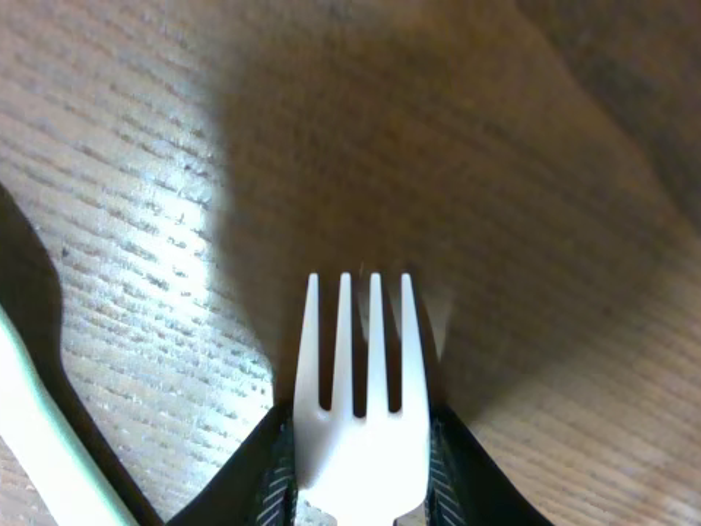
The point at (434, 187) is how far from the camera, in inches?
2.9 inches
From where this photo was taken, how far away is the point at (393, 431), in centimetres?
8.7 centimetres
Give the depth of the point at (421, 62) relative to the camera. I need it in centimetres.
6.6 centimetres
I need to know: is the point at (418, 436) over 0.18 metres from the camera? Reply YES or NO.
NO
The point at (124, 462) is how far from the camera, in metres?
0.101 metres
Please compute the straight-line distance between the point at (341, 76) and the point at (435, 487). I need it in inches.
2.5 inches
